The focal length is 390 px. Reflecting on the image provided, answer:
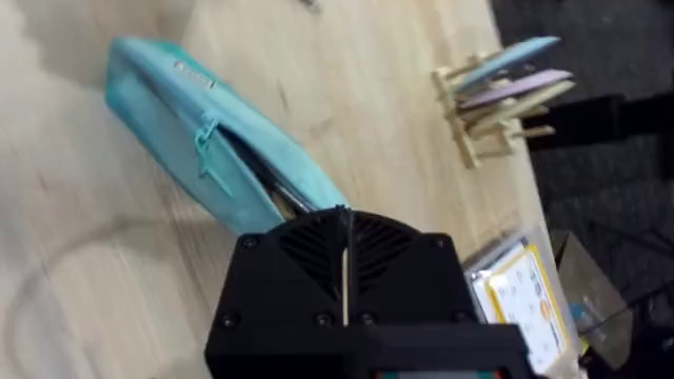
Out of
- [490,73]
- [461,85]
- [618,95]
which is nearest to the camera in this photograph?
[490,73]

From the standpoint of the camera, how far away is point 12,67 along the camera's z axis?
0.967 feet

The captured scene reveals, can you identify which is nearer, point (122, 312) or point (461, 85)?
point (122, 312)

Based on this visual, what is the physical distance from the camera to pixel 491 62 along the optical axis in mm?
390

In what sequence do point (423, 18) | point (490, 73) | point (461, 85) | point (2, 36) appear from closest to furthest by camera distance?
1. point (2, 36)
2. point (490, 73)
3. point (461, 85)
4. point (423, 18)

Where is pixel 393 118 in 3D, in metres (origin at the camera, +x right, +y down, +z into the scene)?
(0.059, -0.075, 0.439)

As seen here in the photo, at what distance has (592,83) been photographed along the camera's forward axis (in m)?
2.088

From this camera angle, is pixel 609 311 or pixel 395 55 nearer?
pixel 395 55

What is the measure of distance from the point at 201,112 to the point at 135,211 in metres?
0.123

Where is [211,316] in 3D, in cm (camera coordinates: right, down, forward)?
(-11.9, 12.1, 35.0)

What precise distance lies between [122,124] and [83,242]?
0.101 m

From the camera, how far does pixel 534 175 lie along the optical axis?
1.852 meters

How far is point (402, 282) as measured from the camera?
13.6cm

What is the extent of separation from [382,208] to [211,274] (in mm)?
190

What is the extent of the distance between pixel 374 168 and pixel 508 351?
331 mm

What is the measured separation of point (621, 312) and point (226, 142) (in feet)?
7.299

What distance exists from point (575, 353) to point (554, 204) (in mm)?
1583

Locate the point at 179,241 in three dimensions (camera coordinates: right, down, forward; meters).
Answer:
(-0.143, 0.051, 0.341)

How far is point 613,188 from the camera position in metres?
2.121

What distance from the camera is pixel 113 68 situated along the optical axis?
0.290 meters

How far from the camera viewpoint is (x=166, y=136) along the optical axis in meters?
0.292

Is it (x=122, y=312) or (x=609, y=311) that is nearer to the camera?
(x=122, y=312)

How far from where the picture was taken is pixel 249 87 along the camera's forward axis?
371 millimetres
